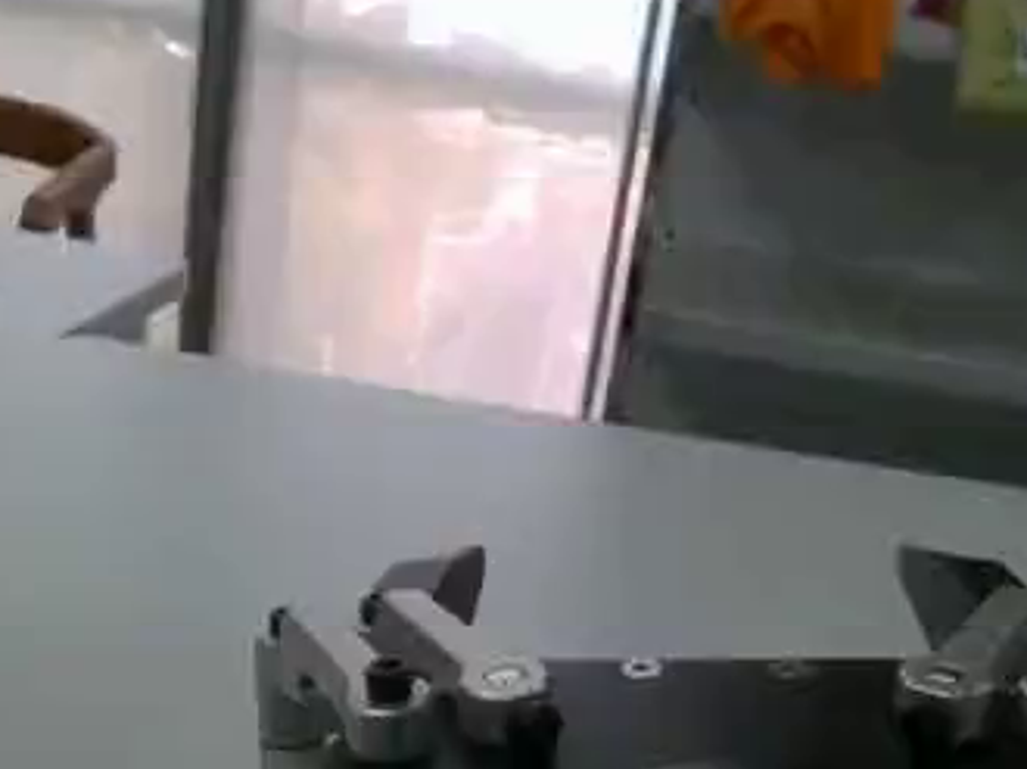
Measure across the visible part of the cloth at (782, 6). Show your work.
True size ≈ 18.6 cm
Endpoints: (720, 3), (894, 13)
Apparent size = √((894 − 720)² + (13 − 3)²) = 174 px
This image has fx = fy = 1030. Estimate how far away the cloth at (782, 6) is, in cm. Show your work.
Distance = focal length × true size ÷ apparent size = 1030 × 18.6 ÷ 174 = 110.1 cm
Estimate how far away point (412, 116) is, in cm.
170.5
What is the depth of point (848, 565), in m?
0.50
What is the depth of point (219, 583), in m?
0.39
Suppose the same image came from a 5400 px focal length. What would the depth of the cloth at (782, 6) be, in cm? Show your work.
Distance = focal length × true size ÷ apparent size = 5400 × 18.6 ÷ 174 = 577.2 cm
